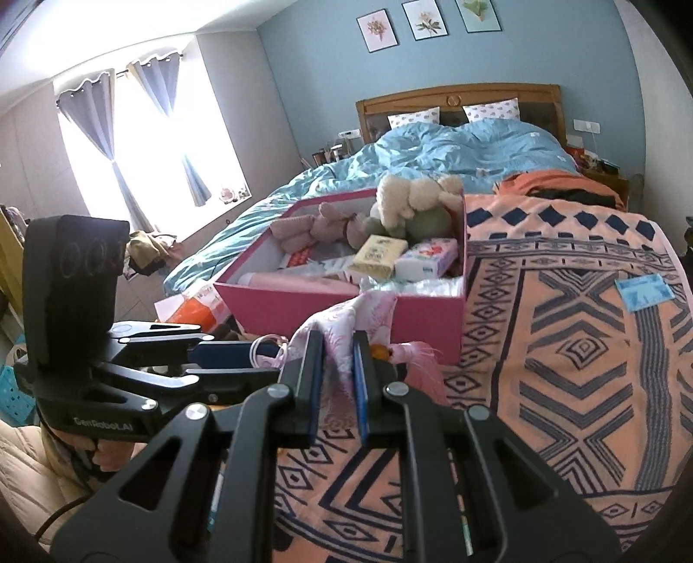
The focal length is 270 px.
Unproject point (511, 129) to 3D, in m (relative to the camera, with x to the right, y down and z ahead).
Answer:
(1.087, -0.877, 1.205)

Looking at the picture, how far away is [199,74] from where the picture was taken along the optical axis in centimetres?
182.8

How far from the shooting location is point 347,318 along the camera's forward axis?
122 mm

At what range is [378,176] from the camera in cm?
114.9

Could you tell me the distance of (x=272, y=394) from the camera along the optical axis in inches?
2.94

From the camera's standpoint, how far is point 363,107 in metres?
2.09

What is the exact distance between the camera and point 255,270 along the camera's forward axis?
38.6 centimetres

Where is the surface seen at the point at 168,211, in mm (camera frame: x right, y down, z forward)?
(-1567, -567, 2095)

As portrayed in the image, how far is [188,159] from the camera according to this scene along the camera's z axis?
2094 millimetres

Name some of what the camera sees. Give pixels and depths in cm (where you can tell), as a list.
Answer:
- open pink box (426, 316): 20.3 cm
- orange package (199, 310): 38.4 cm
- blue card (646, 292)

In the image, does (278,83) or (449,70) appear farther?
(278,83)

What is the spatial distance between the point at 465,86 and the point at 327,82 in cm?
133.7

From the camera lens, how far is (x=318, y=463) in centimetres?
20.2

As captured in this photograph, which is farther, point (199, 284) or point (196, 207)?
point (196, 207)

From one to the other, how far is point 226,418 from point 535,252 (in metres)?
0.43

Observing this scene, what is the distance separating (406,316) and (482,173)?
3.356ft

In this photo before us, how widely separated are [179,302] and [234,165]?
2.37m

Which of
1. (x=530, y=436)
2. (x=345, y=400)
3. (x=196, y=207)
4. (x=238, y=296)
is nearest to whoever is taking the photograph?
(x=345, y=400)
